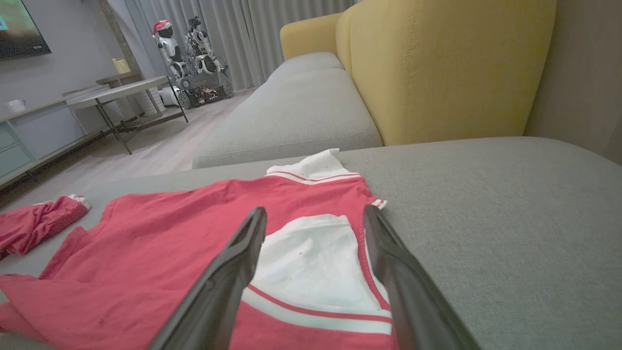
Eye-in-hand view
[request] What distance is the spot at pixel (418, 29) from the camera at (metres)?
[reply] 0.450m
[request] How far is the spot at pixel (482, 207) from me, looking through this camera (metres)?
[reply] 0.270m
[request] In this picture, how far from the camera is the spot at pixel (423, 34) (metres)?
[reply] 0.449m
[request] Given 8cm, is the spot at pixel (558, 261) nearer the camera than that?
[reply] no
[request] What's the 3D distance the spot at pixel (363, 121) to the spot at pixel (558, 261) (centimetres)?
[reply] 55.4cm
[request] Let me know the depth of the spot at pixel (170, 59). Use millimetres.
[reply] 3106mm
